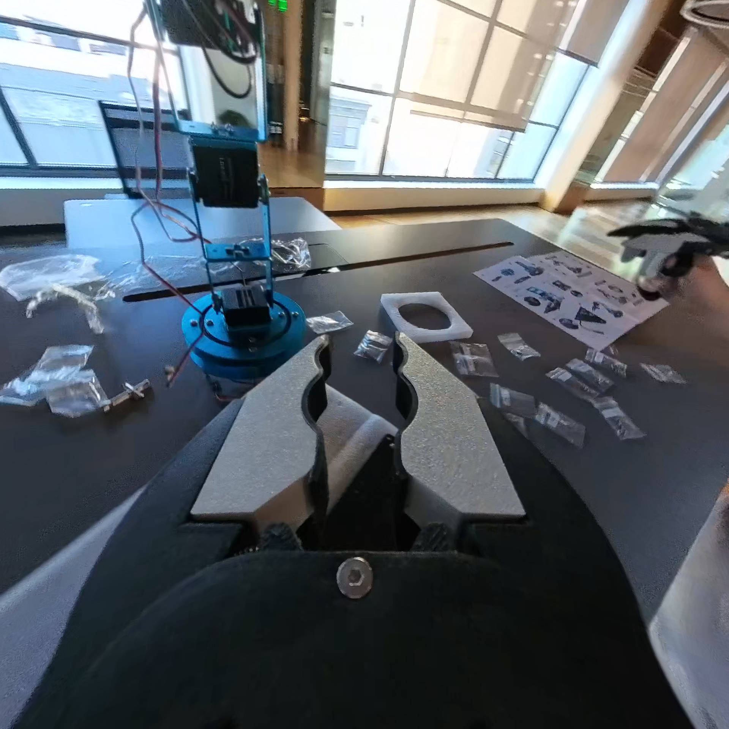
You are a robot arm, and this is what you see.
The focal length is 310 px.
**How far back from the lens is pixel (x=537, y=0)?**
Pixel (x=537, y=0) has a depth from the camera of 3.57 m.

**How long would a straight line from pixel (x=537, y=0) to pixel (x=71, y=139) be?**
Between pixel (x=537, y=0) and pixel (x=71, y=139), the distance is 5.11 m.

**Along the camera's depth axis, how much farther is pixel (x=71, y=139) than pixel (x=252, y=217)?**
Pixel (x=71, y=139) is more remote from the camera than pixel (x=252, y=217) by 0.71 m.

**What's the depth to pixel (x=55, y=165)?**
The distance between the camera and pixel (x=55, y=165) comes out to 2.40 m.

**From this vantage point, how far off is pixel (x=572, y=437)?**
From the viewpoint of this photo, pixel (x=572, y=437) is 0.37 m away.

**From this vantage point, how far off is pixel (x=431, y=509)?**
The picture puts pixel (x=431, y=509) at a depth of 0.07 m.

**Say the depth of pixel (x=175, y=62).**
Along the camera's viewing axis, pixel (x=175, y=62) is 0.17 m out.

